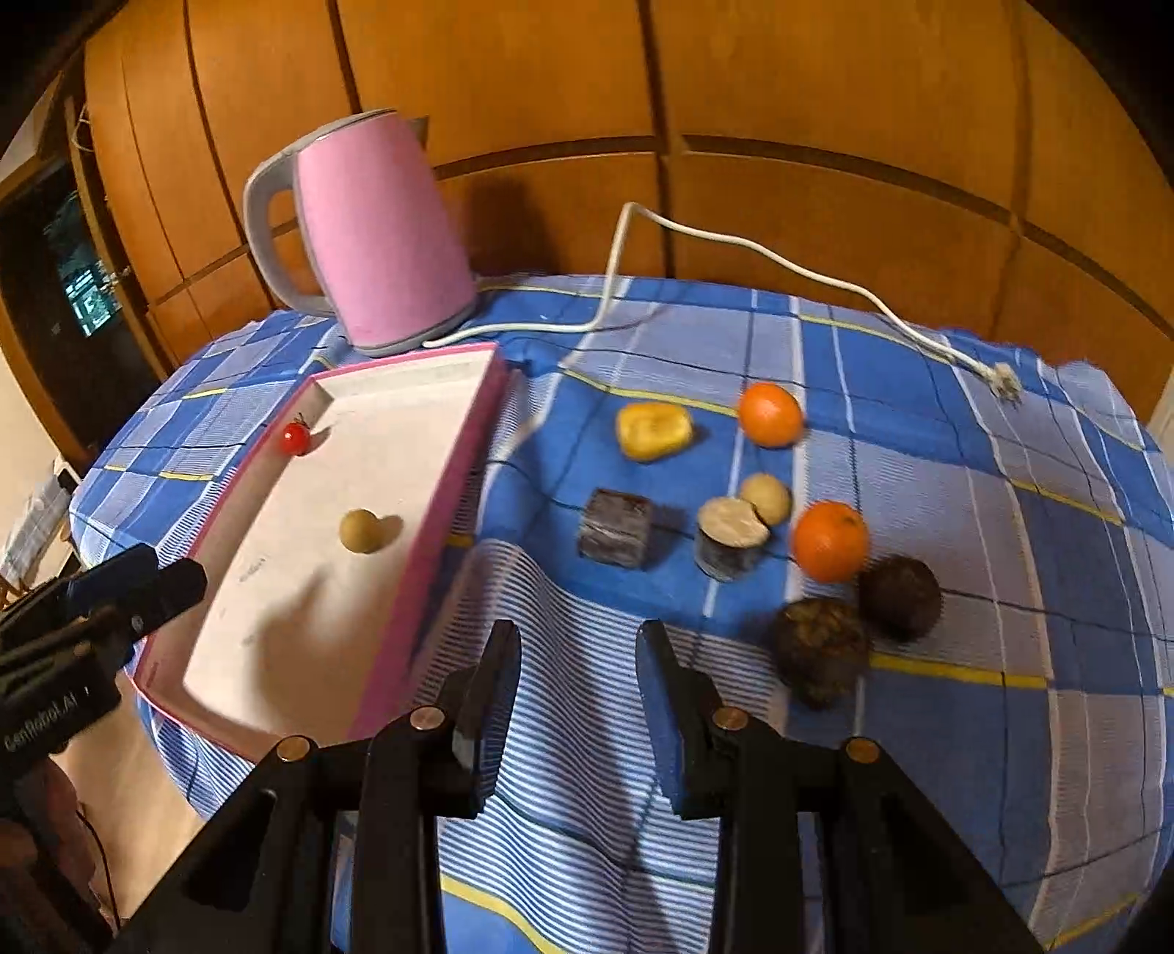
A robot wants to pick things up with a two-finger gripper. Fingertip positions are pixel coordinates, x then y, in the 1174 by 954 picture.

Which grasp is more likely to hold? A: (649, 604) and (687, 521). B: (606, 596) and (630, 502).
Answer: B

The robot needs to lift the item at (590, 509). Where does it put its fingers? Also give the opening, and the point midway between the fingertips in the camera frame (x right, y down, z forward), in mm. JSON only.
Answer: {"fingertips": [[567, 534], [672, 556]], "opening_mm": 51, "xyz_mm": [19, 15, 211]}

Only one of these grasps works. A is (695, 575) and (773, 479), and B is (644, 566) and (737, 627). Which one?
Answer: A

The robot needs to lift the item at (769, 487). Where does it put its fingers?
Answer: [[687, 583], [785, 477]]

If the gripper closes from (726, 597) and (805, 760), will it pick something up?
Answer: No

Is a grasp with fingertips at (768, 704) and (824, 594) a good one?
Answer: Yes

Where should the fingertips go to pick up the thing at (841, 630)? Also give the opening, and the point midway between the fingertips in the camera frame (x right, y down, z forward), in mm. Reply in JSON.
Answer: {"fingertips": [[759, 600], [869, 702]], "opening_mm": 69, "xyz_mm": [100, 59, 166]}

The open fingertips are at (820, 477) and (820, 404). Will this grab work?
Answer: No

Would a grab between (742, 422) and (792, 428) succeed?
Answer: No

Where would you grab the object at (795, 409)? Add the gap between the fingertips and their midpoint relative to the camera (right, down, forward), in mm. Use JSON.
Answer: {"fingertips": [[719, 419], [814, 432]], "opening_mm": 61, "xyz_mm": [116, -53, 255]}

